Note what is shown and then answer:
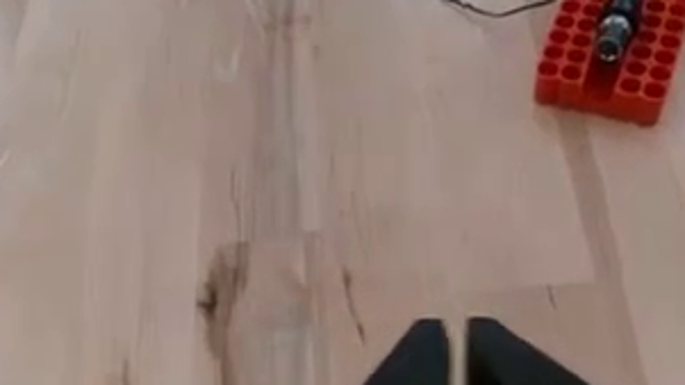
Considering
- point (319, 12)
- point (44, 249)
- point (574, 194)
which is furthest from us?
point (319, 12)

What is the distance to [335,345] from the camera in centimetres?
23.3

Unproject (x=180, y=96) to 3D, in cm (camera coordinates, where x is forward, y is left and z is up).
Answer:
(30.3, 6.4, 3.8)

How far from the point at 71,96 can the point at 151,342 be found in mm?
122

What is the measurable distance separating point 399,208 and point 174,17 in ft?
0.469

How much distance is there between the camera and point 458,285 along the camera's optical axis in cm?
23.7

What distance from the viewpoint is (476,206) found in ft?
0.828

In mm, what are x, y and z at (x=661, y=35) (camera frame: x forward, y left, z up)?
(260, -114, 56)

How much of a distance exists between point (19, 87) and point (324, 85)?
132 mm

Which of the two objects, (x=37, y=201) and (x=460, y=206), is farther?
(x=37, y=201)

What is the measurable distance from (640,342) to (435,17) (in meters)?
0.155

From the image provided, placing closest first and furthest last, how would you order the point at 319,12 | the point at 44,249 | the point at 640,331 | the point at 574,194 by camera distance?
1. the point at 640,331
2. the point at 574,194
3. the point at 44,249
4. the point at 319,12

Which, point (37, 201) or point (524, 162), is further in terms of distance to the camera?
point (37, 201)

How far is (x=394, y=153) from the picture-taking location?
270mm

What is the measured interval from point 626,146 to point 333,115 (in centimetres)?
10.8

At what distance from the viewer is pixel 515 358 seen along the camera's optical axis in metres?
0.087

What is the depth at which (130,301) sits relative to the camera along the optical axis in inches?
10.02

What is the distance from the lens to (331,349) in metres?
0.233

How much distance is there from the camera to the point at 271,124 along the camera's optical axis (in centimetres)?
28.7

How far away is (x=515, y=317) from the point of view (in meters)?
0.228

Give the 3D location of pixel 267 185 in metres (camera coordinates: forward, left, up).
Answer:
(0.272, 0.027, 0.002)

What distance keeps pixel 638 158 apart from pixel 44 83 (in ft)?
0.787
